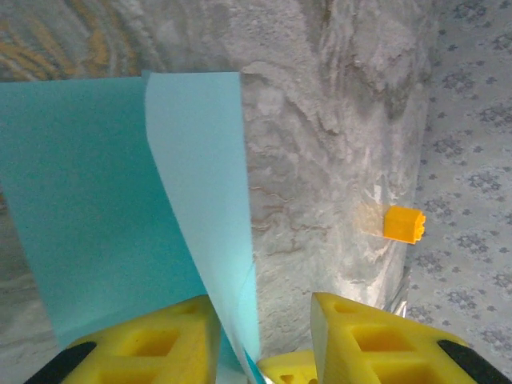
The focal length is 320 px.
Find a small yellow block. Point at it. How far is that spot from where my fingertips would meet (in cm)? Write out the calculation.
Where the fingertips would meet: at (264, 310), depth: about 9.3 cm
Small yellow block: at (404, 222), depth: about 38.6 cm
Ahead = object depth - fingertip depth = 38.6 - 9.3 = 29.3 cm
Right of the fingertips: about 17.7 cm
Down from the fingertips: about 0.1 cm
Distance = sqrt(ahead^2 + right^2 + down^2) = sqrt(29.3^2 + 17.7^2 + 0.1^2) = 34.2 cm
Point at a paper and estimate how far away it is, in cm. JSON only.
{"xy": [110, 262], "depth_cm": 10.7}
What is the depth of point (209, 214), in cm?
14.2
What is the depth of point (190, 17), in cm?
11.9
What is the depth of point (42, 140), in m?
0.085
